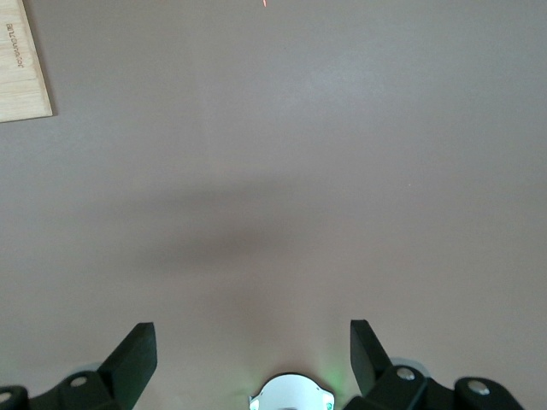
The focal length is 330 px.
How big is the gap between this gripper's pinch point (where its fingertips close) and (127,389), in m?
0.06

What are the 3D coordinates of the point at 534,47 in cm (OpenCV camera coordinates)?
(43.9, -27.0, 55.7)

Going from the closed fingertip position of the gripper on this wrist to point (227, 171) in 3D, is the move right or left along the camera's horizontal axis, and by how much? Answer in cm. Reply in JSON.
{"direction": "left", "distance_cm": 8.0}

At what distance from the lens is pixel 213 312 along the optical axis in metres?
0.70

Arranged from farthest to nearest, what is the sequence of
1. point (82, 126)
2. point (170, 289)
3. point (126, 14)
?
1. point (170, 289)
2. point (82, 126)
3. point (126, 14)

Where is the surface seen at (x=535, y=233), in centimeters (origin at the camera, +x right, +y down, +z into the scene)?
(50.0, 5.3, 63.0)

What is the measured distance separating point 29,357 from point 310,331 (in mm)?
640

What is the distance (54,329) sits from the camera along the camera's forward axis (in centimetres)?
72.6

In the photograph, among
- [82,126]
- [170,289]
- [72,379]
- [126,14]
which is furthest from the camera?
[170,289]

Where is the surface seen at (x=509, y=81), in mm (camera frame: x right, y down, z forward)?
(408, -218, 571)

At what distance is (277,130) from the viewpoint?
60.7cm

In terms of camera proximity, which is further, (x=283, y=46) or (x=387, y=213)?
(x=387, y=213)

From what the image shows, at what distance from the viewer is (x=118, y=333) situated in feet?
2.37

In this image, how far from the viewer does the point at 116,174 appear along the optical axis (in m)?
0.64

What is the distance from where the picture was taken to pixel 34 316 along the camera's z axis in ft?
2.36

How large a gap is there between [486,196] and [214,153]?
518 millimetres

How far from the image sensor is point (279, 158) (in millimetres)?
619

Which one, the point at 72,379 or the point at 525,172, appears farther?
the point at 525,172

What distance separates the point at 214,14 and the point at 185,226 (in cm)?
38.9

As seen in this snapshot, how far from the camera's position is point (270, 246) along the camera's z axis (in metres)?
0.66

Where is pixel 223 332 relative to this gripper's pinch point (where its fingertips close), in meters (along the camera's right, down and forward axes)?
(-0.101, 0.212, 0.546)

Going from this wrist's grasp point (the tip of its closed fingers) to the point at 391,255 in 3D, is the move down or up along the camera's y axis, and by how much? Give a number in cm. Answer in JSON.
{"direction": "down", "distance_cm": 3.8}

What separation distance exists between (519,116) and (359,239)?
358 millimetres

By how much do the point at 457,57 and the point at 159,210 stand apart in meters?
0.61

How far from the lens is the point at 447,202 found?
625 mm

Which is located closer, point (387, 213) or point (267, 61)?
point (267, 61)

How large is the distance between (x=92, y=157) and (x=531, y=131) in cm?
81.3
